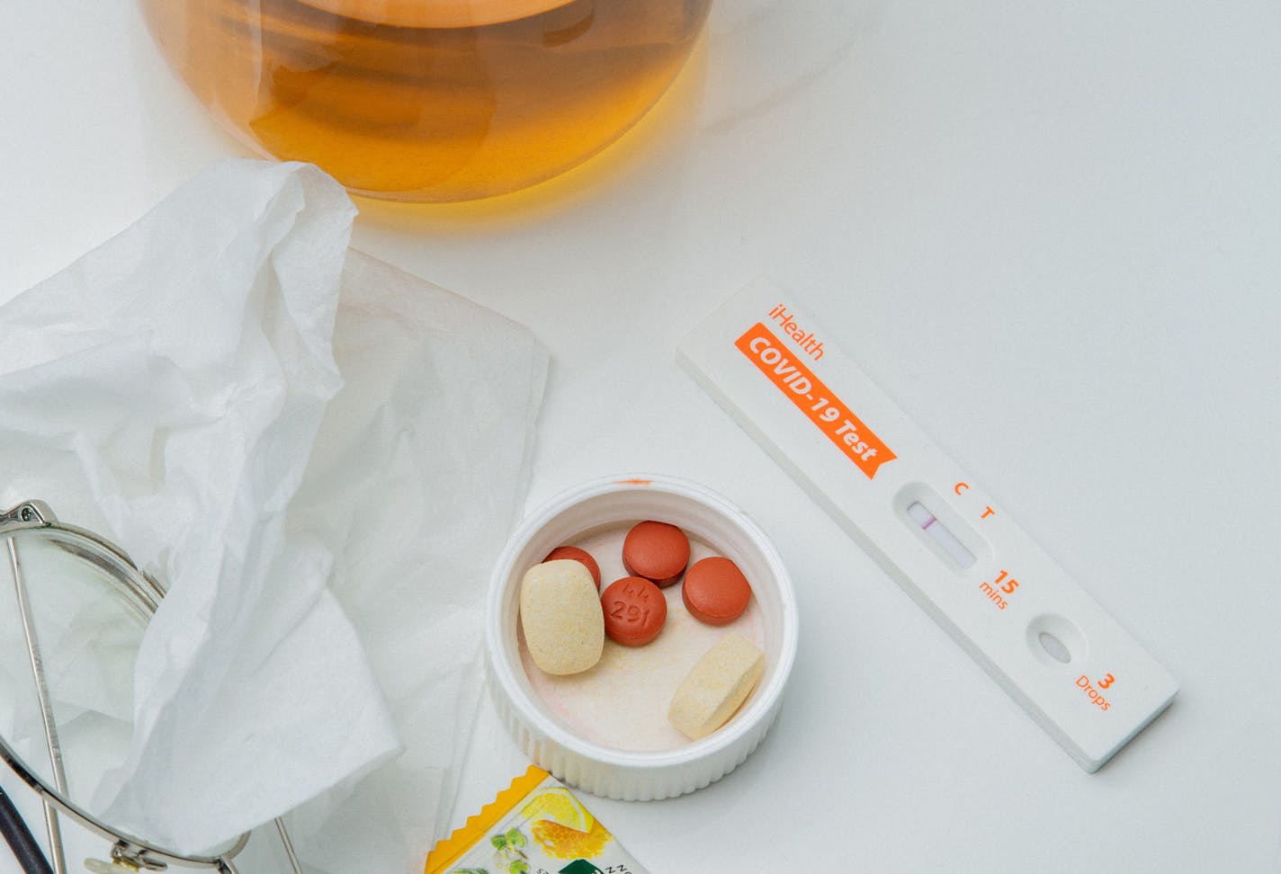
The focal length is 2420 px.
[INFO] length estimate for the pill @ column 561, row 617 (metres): 0.016
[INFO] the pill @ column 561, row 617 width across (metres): 0.011
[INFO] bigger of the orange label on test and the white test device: white test device
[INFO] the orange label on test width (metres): 0.005
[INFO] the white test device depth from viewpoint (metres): 0.357
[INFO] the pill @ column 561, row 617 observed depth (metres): 0.331
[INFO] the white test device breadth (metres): 0.018
